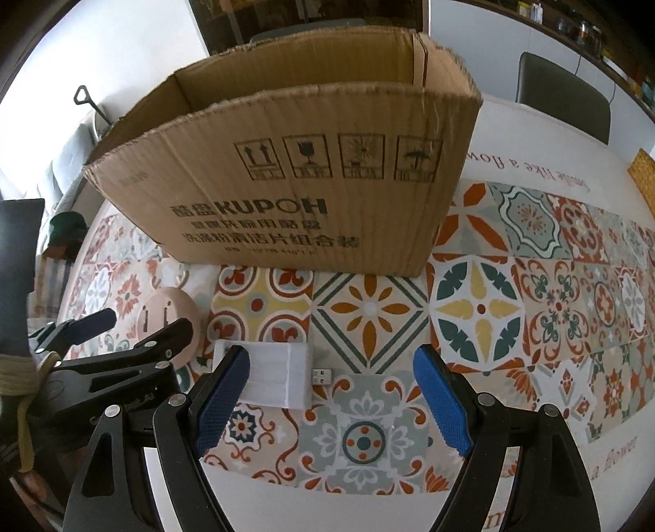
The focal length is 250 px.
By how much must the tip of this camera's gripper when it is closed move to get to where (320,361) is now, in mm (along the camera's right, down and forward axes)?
(-9, 21, 48)

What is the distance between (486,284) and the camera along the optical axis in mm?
184

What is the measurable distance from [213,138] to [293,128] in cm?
3.5

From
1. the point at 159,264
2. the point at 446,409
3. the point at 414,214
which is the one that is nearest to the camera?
the point at 446,409

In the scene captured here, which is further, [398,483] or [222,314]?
[222,314]

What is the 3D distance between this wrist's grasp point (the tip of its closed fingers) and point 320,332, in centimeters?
5.8

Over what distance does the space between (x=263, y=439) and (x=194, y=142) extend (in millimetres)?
191

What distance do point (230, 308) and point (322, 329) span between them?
0.271 feet

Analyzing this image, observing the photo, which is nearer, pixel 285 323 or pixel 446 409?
pixel 446 409

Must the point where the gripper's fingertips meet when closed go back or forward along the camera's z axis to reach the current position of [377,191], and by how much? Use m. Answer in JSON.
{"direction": "back", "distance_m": 0.018}

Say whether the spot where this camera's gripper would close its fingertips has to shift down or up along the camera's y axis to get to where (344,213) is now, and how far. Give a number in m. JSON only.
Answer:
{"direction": "up", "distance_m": 0.073}

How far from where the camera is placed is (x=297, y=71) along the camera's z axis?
16.1cm

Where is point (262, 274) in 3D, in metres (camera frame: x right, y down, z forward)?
(-0.060, -0.006, 0.213)

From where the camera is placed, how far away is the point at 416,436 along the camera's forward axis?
14.5 cm

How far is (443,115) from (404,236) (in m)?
0.08

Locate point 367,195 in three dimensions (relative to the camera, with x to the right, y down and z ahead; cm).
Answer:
(1.7, -4.1, 11.5)

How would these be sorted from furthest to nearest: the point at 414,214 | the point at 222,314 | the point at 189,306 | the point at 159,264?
the point at 159,264, the point at 222,314, the point at 189,306, the point at 414,214

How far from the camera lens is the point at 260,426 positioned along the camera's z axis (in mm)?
161

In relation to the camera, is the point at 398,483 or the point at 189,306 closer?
the point at 398,483

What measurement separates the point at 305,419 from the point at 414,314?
0.11 m

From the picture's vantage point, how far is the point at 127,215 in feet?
0.48

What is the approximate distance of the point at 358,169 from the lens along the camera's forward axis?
0.10 meters

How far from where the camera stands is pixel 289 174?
105 millimetres

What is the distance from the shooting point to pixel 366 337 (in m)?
0.18

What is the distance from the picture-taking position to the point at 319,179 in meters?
0.11

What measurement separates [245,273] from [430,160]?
0.18m

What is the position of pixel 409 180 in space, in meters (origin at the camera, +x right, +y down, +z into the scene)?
(0.034, -0.045, 0.102)
